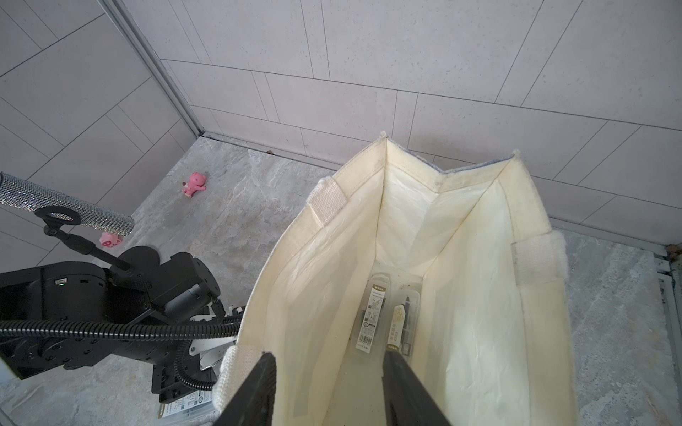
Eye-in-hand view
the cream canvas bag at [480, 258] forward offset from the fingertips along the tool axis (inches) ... 5.9
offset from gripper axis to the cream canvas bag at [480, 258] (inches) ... 6.1 to the right and 2.1 down
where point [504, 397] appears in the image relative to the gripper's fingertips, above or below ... below
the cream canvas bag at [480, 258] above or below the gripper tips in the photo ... above
